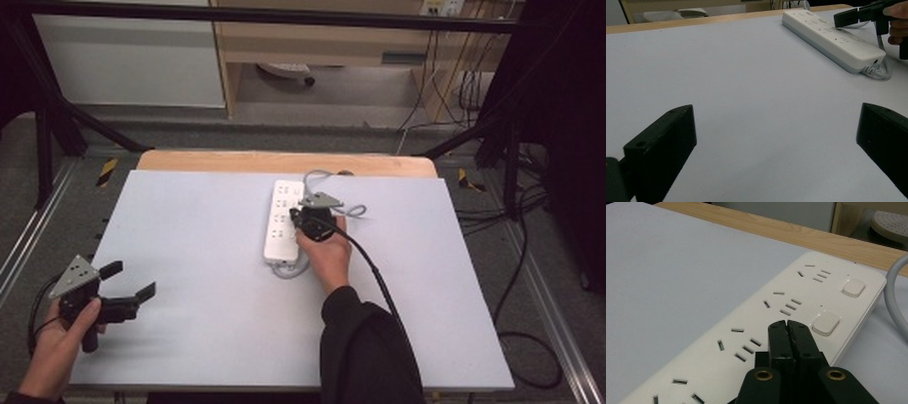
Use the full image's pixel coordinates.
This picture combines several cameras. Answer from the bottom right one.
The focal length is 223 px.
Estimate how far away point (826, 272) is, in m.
0.17
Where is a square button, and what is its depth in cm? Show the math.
Location: (826, 324)
Endpoints: (817, 318), (834, 329)
Span in pixels = sqrt((834 - 817)^2 + (329 - 318)^2) = 20 px
Real span: about 1.2 cm
Depth = focal length * real span / span in pixels = 223 * 1.2 / 20 = 13.4 cm
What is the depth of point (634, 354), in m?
0.16
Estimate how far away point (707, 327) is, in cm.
17.2
